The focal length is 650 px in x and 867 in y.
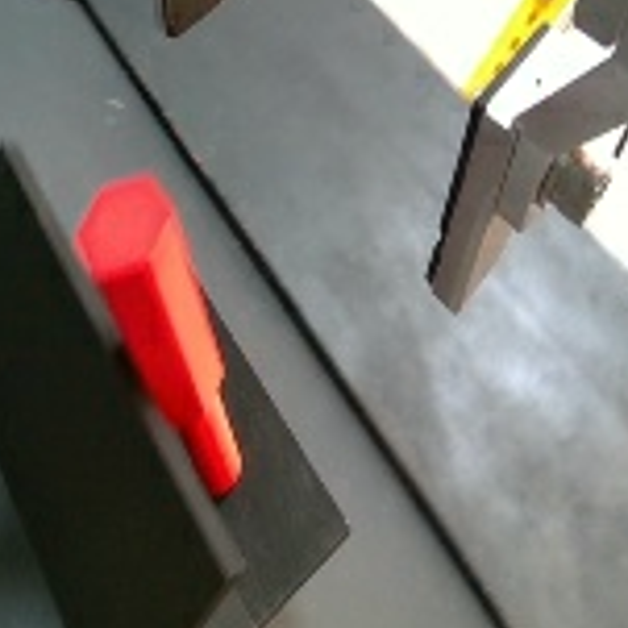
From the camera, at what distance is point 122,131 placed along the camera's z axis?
403mm

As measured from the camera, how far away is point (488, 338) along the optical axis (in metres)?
0.41

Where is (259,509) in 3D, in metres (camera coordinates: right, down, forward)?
(-0.018, 0.049, 0.221)

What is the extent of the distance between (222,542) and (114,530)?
0.03m

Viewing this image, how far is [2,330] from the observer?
18.3cm

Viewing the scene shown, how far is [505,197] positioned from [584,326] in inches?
13.53

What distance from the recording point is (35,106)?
337 mm

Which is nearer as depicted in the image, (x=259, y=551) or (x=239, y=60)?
(x=259, y=551)

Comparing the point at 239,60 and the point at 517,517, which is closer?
the point at 517,517

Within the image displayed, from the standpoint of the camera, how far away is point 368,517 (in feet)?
1.06

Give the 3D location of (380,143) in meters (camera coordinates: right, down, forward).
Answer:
(0.047, -0.091, 0.462)

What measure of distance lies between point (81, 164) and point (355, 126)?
20.7 centimetres

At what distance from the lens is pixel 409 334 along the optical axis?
0.40 meters

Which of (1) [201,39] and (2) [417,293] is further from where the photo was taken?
(1) [201,39]

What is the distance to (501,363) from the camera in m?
0.40

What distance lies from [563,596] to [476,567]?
0.04m

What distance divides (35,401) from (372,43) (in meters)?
0.39

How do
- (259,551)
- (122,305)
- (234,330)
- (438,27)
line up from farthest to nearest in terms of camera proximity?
(438,27), (234,330), (259,551), (122,305)

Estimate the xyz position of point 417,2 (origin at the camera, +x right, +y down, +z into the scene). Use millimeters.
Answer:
(99, -223, 612)

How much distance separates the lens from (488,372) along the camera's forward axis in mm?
399

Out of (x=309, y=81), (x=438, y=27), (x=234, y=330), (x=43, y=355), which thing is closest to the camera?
(x=43, y=355)

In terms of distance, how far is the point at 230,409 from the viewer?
233mm

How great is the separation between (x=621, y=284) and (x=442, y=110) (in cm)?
15.0
